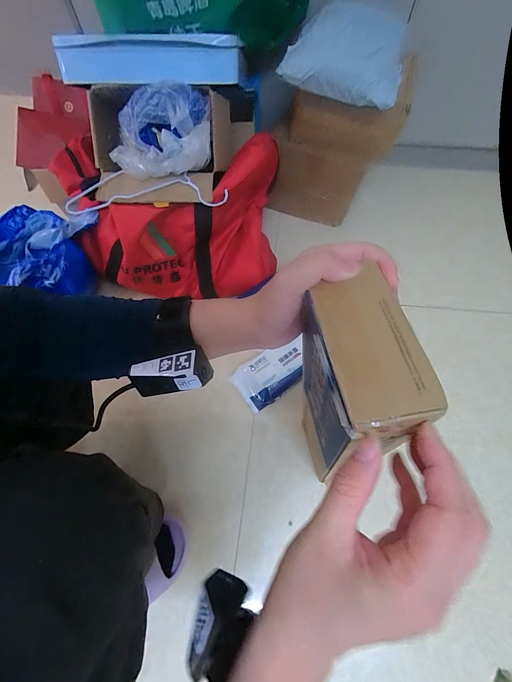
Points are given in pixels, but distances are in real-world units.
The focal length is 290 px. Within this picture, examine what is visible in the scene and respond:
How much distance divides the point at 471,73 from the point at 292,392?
854 millimetres

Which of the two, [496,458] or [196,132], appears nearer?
[196,132]

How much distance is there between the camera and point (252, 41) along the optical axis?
1.931 ft

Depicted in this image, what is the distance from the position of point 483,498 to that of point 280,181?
2.748 feet

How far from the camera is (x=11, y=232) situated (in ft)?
2.451

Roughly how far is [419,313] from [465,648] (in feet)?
1.943

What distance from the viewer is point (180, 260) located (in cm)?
68.0

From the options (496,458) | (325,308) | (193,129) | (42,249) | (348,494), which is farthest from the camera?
(42,249)

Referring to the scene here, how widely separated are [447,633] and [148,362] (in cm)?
61.1

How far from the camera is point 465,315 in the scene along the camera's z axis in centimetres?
70.6

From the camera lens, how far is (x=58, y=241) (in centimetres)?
64.5

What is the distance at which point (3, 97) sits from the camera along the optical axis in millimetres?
1354

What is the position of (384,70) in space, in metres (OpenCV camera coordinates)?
(0.217, -0.456, 0.483)

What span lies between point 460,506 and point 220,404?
531mm

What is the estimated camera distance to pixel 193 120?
1.603 ft

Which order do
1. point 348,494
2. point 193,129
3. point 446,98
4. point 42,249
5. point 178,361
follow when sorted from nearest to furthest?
point 348,494 → point 178,361 → point 193,129 → point 42,249 → point 446,98

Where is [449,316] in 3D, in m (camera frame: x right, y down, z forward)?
(0.469, -0.059, 0.704)

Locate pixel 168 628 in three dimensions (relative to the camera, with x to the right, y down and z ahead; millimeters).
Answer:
(-144, 472, 478)

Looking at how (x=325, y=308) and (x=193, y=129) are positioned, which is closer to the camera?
(x=325, y=308)

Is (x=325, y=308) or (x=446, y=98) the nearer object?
(x=325, y=308)

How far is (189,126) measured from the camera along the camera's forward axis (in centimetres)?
49.7

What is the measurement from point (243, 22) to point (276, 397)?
28.50 inches

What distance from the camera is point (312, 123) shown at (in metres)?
0.605
